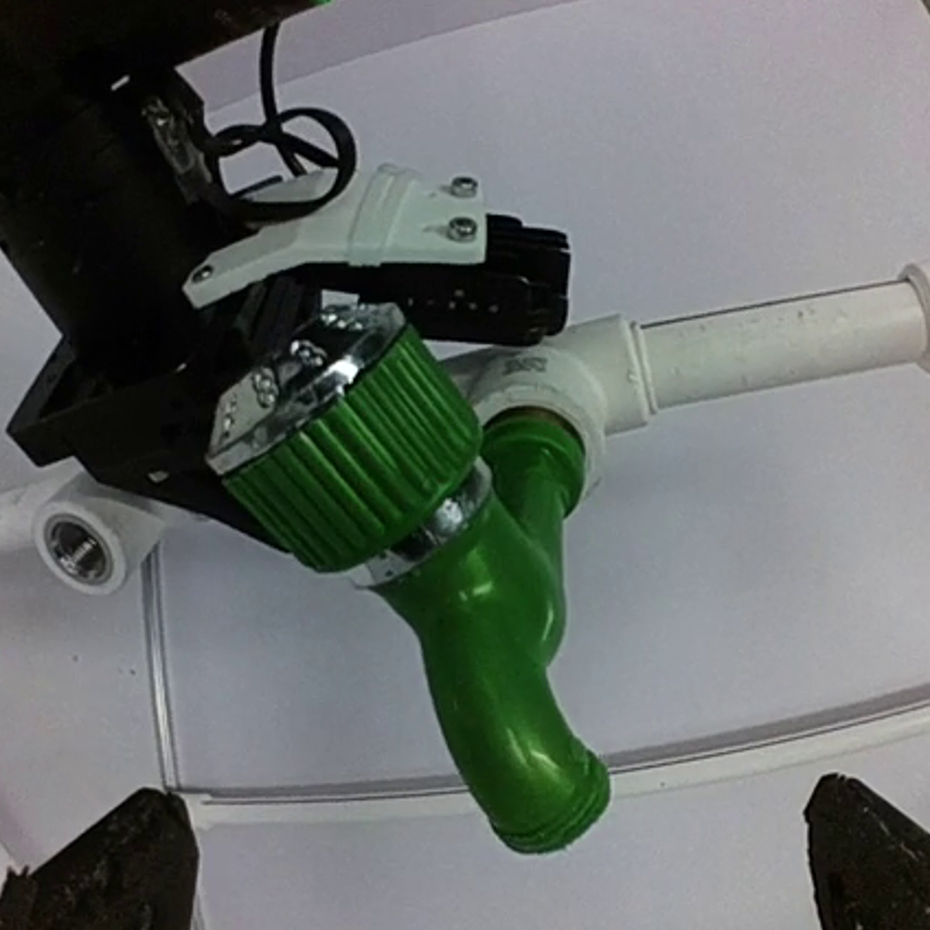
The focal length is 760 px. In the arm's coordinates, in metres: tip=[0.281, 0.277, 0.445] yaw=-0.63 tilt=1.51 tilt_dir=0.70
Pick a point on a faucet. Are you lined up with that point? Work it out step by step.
Faucet: at (492, 591)
Going straight down, the gripper lands: left of the image
Error right in the image ≈ -0.010 m, after correcting for the viewing angle (in raw pixels, the point is right of the landing spot)
Error up in the image ≈ 0.036 m
Image right, in the arm's axes = (cos(yaw), sin(yaw)) = (cos(-0.63), sin(-0.63)) = (0.808, -0.589)
Image up, in the arm's axes = (-sin(yaw), cos(yaw)) = (0.589, 0.808)
Move = error right · image right + error up · image up = -0.010 · (0.808, -0.589) + 0.036 · (0.589, 0.808) = (0.013, 0.035) m
Target = tip + move = (0.281, 0.277) + (0.013, 0.035) = (0.294, 0.312) m
Length of the move = √(0.013² + 0.035²) = 0.037 m
Lined up (within 0.02 m)? 0.037 ≥ 0.02, so no
